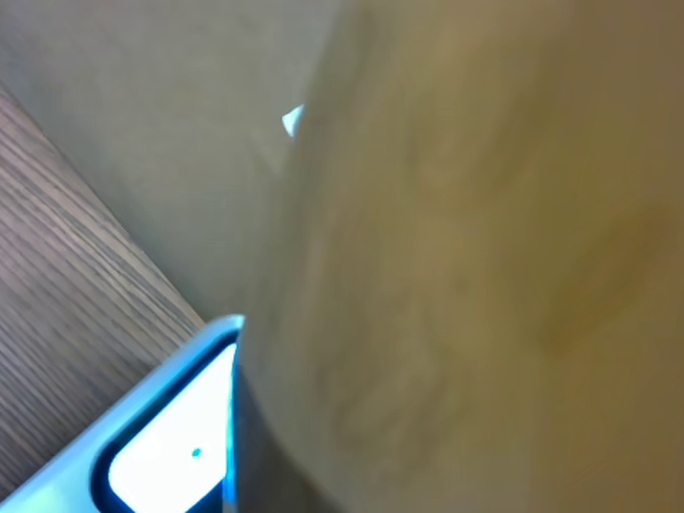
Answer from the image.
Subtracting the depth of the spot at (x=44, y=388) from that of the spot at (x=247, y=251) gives 6.7 centimetres.
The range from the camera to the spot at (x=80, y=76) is 29.6 centimetres.
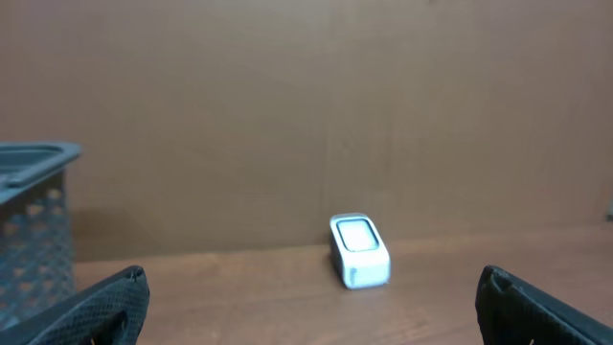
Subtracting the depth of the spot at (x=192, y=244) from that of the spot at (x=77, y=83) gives -12.6 centimetres.
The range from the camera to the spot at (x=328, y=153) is 65.6 centimetres.
